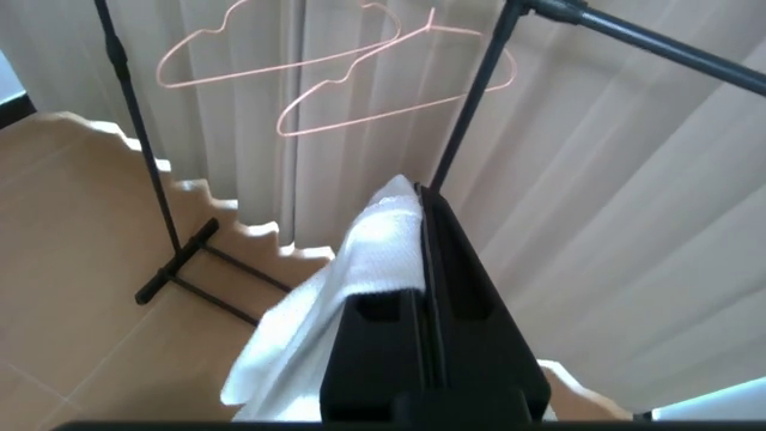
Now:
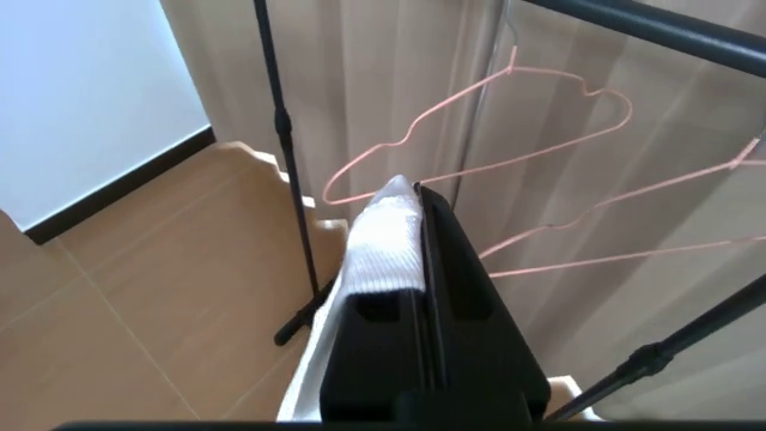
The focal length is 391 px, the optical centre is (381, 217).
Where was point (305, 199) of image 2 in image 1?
[159, 162]
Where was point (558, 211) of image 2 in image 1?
[380, 128]
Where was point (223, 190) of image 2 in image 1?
[53, 162]
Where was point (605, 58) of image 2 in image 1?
out of view
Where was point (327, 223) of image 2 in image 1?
[185, 184]
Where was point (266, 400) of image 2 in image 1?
[133, 357]
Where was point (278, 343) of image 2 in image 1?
[140, 302]
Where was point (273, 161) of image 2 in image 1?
[115, 129]
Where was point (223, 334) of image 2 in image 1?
[73, 304]
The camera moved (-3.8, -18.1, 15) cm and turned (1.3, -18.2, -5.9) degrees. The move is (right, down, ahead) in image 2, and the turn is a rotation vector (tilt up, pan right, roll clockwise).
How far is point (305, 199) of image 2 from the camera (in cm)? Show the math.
In image 1: (159, 162)
Lens distortion: small
With the camera's turn undone = (159, 162) rotated by (-1.3, 18.2, 5.9) degrees = (308, 163)
Parallax in y = 163 − 199 = -36 px
Pixels from centre = 163 − 217 = -54 px
Depth = (focal length × move down − pixels from centre × move ahead) / parallax = (391 × (-18.1) − (-54) × 15) / (-36) = (-7077.1 − (-810)) / (-36) = -6267.1 / (-36) = 174.1 cm
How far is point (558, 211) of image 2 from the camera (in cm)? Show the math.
In image 1: (380, 128)
Lens distortion: small
With the camera's turn undone = (380, 128) rotated by (-1.3, 18.2, 5.9) degrees = (517, 140)
Parallax in y = 140 − 211 = -71 px
Pixels from centre = 140 − 217 = -77 px
Depth = (focal length × move down − pixels from centre × move ahead) / parallax = (391 × (-18.1) − (-77) × 15) / (-71) = (-7077.1 − (-1155)) / (-71) = -5922.1 / (-71) = 83.4 cm
